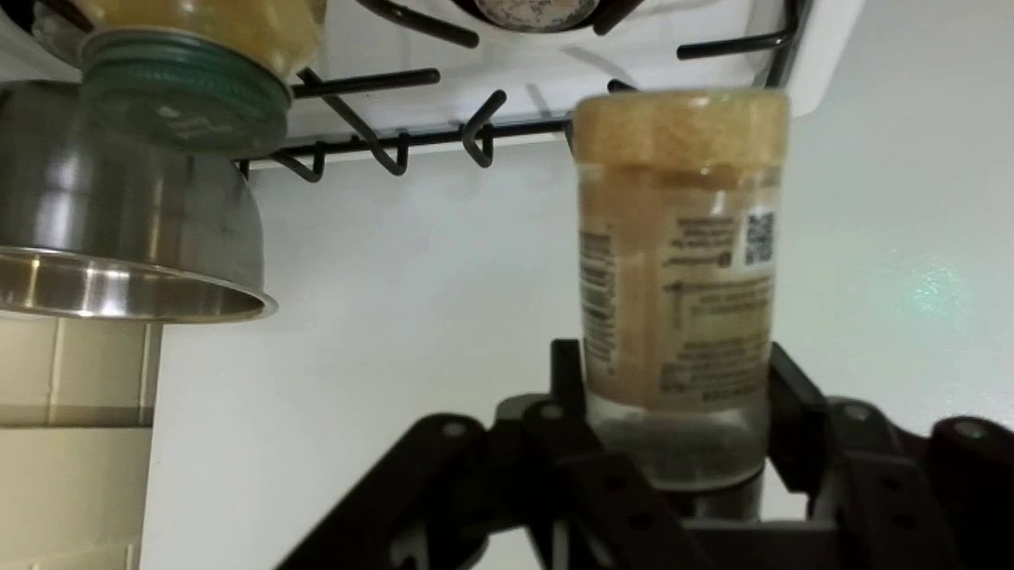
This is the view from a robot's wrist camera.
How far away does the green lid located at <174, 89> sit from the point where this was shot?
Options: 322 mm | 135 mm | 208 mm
135 mm
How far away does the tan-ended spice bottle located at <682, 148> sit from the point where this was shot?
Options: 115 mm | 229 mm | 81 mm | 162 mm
115 mm
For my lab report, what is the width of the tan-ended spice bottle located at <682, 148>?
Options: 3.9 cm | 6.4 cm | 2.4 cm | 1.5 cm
3.9 cm
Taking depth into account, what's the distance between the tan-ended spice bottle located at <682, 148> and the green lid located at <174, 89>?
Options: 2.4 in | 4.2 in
4.2 in
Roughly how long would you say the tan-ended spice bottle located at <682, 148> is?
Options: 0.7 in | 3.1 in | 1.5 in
3.1 in
